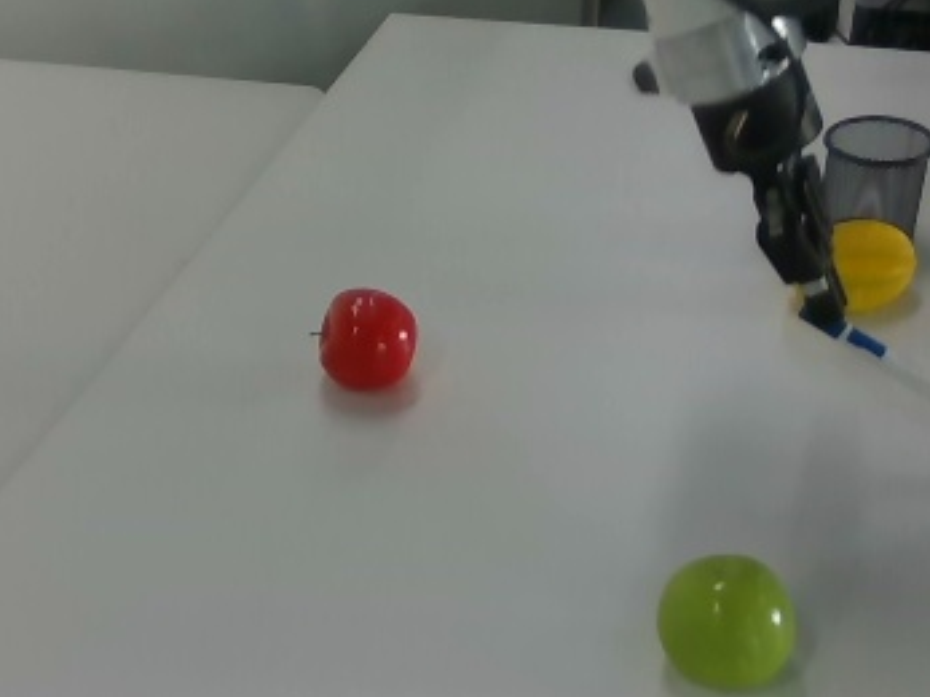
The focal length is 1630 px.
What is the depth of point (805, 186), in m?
1.073
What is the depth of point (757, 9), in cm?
93.0
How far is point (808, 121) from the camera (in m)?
1.052
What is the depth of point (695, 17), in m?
1.019
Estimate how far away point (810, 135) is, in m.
1.054
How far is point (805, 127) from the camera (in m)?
1.051
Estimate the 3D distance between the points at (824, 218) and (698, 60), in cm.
15.6
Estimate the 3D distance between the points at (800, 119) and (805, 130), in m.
0.008
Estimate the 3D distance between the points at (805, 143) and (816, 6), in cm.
15.1
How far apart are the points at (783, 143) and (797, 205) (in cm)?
4.4
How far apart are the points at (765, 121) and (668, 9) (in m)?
0.095
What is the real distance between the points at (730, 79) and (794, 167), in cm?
9.4
